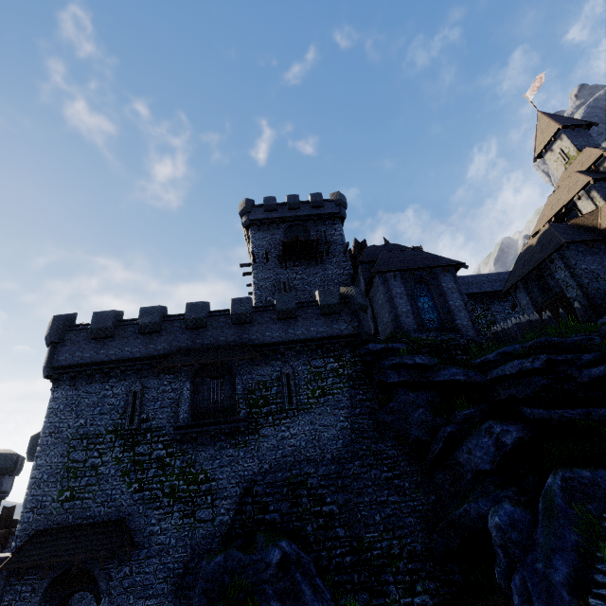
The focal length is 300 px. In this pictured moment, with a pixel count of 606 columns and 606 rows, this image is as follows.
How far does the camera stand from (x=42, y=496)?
1600 centimetres

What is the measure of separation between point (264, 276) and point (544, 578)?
25.3 m

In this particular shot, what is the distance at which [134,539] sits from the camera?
15242 mm

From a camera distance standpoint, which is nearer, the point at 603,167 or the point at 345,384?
the point at 345,384

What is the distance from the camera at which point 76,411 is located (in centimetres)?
1800

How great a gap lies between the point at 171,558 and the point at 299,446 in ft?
26.3

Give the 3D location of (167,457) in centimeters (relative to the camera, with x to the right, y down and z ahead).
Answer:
(-760, 866, 1695)

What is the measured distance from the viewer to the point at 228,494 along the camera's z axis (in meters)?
16.2

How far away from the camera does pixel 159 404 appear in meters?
18.2

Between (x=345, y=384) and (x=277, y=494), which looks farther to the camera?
(x=345, y=384)

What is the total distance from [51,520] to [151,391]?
742 cm

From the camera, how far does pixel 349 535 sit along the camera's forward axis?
14.9m

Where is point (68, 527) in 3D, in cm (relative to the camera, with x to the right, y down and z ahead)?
(-1189, 1141, 1537)

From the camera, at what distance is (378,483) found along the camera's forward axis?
16.1 meters

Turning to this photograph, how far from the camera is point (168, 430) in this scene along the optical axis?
1761 centimetres

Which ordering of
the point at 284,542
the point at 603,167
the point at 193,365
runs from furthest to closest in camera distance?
the point at 603,167 → the point at 193,365 → the point at 284,542

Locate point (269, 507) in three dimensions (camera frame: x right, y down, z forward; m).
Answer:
(-1.73, 10.51, 15.61)

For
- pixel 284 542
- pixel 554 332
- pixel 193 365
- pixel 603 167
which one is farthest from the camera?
pixel 603 167

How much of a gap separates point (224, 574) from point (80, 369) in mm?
14124

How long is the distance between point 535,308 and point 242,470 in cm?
2382

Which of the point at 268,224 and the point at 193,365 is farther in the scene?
the point at 268,224

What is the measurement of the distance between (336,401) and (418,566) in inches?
327

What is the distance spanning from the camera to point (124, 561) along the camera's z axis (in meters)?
14.8
